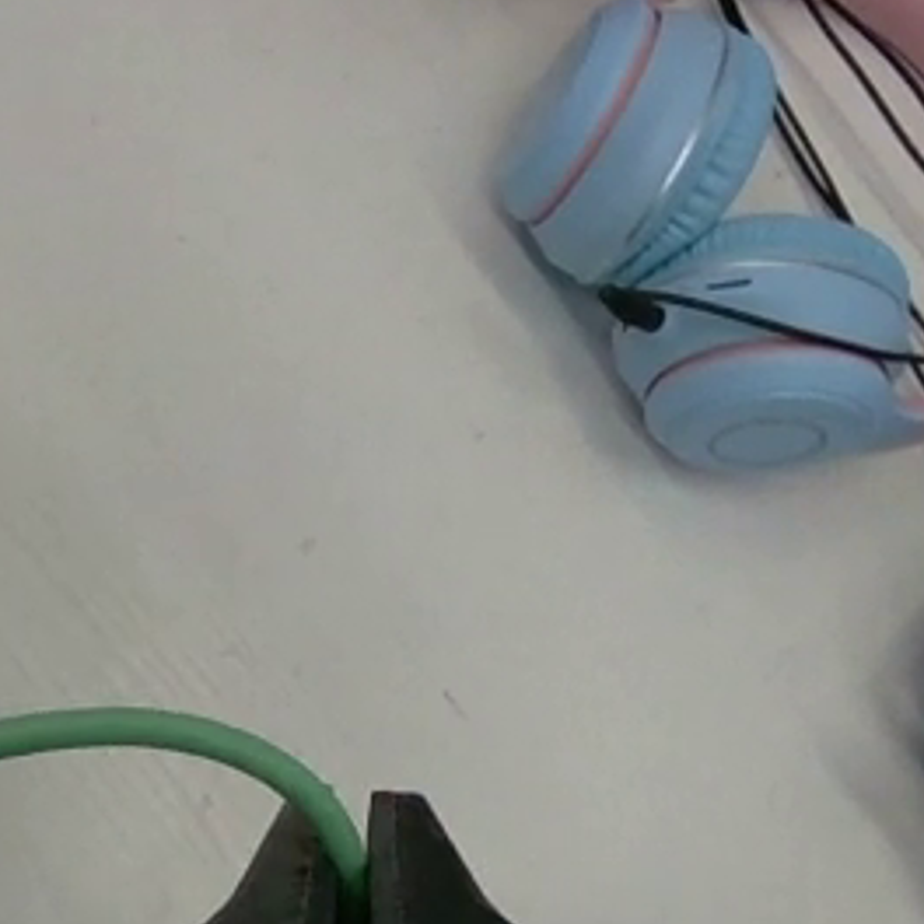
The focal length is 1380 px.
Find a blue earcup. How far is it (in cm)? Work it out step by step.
Pixel: (638, 141)
Opposite edges: (551, 258), (725, 25)
Span in the image = sqrt((725 - 551)**2 + (258 - 25)**2) = 291 px
True span ~ 7.8 cm
Depth = focal length * true span / span in the image = 1380 * 7.8 / 291 = 37.0 cm
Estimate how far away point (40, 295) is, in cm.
38.9
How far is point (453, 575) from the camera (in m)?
0.408
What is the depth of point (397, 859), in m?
0.118
